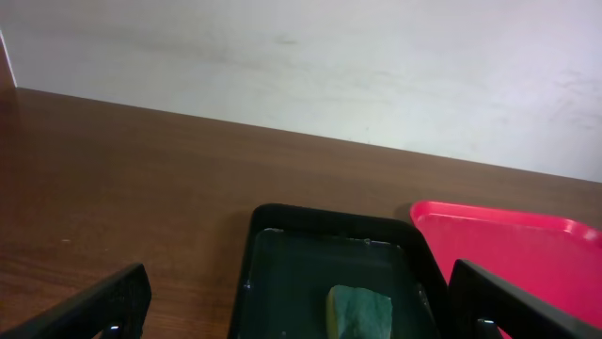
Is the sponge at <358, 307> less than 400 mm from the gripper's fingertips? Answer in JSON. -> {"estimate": true}
